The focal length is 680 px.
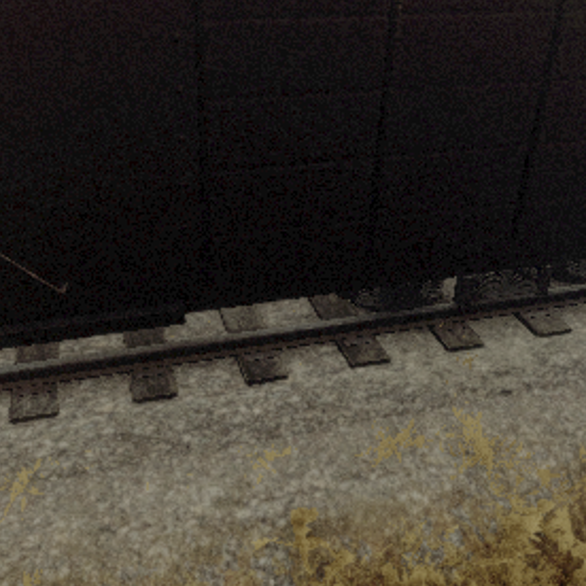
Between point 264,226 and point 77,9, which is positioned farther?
point 264,226

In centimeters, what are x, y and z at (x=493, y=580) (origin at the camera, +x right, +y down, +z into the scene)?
(153, 218, 538)

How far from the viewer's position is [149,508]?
17.4ft

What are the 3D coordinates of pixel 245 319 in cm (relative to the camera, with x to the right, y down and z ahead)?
(-51, 26, 715)

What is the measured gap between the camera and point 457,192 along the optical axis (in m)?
5.45

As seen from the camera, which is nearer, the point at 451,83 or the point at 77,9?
the point at 77,9

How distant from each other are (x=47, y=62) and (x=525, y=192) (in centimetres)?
380

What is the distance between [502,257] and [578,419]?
1.71m

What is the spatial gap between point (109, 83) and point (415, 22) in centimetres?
211

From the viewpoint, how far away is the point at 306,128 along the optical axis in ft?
15.7

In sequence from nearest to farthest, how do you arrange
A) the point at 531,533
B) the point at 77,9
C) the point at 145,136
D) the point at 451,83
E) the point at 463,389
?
the point at 77,9 → the point at 145,136 → the point at 451,83 → the point at 531,533 → the point at 463,389

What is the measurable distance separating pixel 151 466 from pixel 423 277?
2763 millimetres

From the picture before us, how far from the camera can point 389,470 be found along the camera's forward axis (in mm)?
5743

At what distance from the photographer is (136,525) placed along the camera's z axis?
5167 mm

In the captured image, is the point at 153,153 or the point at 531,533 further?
the point at 531,533

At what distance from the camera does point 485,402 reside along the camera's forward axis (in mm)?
6519

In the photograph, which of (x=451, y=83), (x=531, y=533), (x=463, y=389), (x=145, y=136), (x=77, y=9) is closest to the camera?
(x=77, y=9)

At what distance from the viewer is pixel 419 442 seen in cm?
596

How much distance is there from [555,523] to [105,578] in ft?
11.2

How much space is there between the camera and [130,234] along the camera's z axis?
187 inches

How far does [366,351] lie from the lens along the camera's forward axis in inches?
266

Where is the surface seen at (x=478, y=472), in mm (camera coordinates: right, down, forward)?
(1535, 1473, 5792)

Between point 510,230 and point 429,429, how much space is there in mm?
1896
